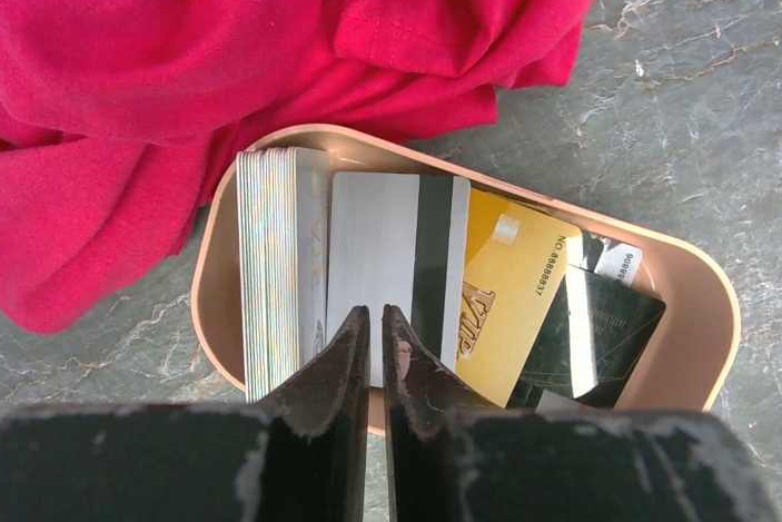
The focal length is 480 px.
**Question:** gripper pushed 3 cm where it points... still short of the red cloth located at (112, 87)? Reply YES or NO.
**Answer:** NO

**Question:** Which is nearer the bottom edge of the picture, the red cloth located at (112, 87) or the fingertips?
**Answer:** the fingertips

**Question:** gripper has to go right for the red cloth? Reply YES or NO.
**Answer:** NO

